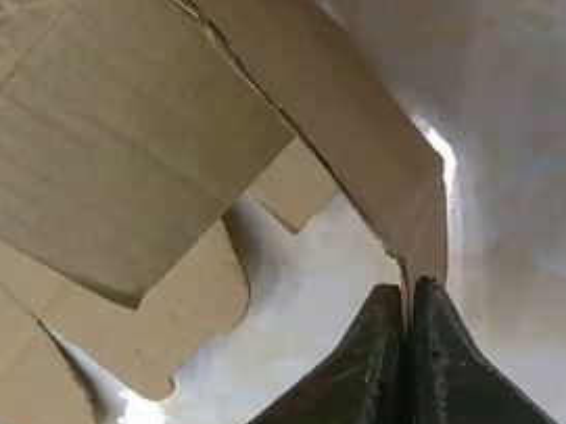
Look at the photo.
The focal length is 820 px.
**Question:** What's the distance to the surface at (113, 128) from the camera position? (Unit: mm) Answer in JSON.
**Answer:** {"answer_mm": 128}

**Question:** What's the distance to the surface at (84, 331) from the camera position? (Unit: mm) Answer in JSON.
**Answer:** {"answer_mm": 268}

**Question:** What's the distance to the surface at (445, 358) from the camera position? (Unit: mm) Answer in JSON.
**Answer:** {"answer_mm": 103}

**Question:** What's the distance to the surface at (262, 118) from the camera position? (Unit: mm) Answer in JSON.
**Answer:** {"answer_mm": 130}

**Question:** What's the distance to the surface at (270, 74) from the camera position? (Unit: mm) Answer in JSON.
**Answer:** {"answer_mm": 130}

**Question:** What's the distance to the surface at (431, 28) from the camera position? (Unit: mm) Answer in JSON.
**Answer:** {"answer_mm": 194}

